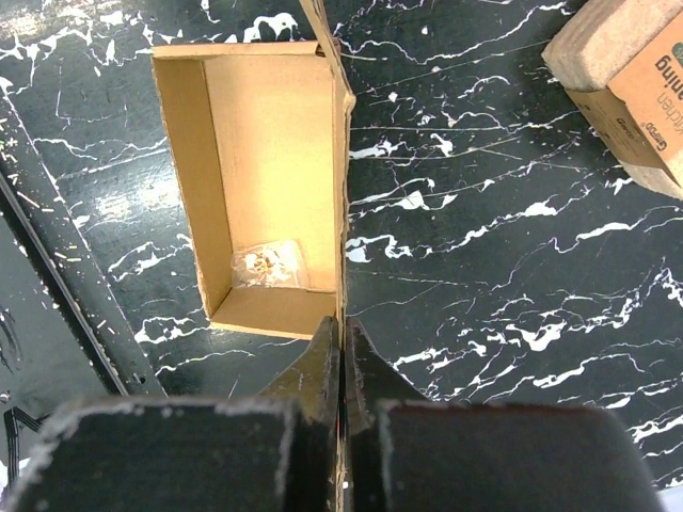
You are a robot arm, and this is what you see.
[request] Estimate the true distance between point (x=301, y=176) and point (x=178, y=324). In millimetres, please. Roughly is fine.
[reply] 169 millimeters.
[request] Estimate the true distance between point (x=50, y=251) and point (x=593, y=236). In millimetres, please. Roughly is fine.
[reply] 452 millimeters.
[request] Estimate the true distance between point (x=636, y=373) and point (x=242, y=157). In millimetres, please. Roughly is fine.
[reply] 434 millimeters.
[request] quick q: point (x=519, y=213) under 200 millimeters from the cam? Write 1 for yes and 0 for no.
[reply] 0
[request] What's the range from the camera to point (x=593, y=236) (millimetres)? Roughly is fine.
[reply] 363 millimeters.
